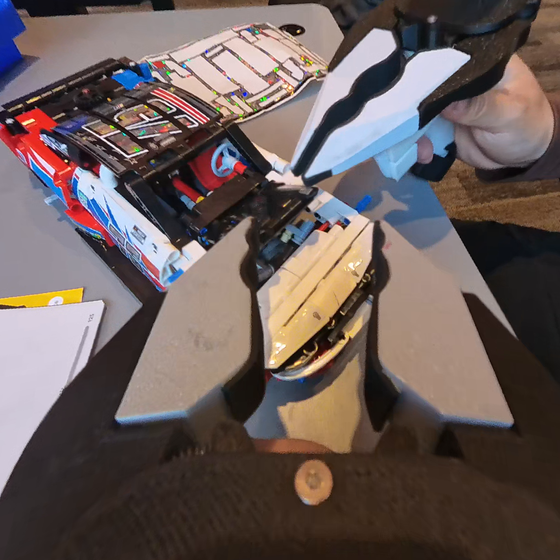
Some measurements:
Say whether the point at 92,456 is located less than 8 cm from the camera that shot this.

yes

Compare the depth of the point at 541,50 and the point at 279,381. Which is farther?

the point at 541,50

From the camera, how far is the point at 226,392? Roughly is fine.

7 cm

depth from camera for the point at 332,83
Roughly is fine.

17 cm

